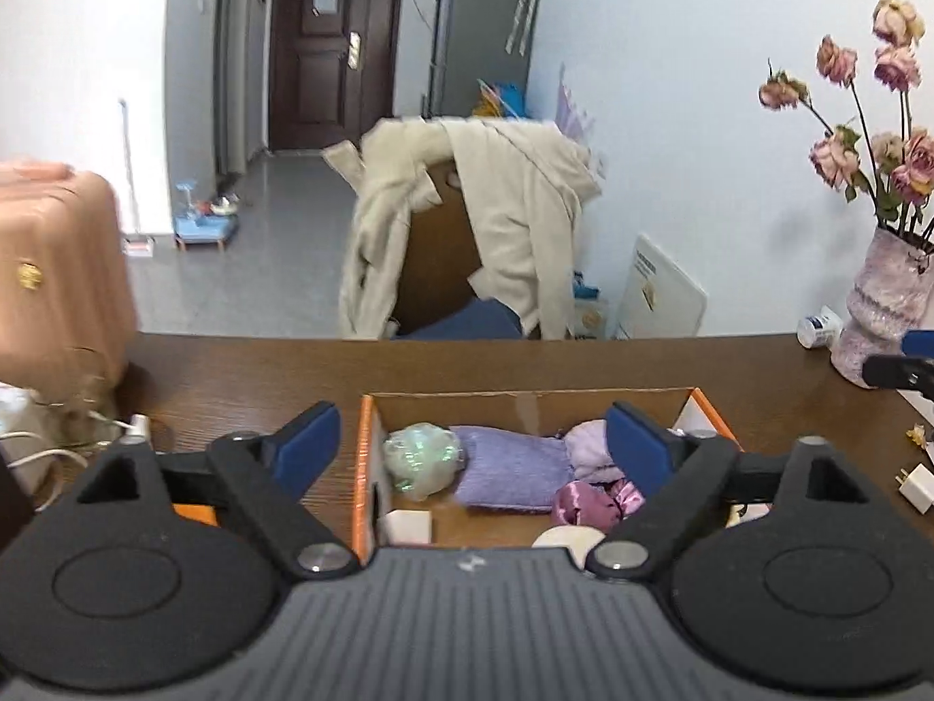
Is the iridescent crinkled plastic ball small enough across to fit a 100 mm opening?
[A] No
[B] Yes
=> B
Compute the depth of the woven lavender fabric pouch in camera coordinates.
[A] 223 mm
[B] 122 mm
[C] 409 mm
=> C
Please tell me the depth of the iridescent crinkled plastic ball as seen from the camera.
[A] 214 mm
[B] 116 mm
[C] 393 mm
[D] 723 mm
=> C
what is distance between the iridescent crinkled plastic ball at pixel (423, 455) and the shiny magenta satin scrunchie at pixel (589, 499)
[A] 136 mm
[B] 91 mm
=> A
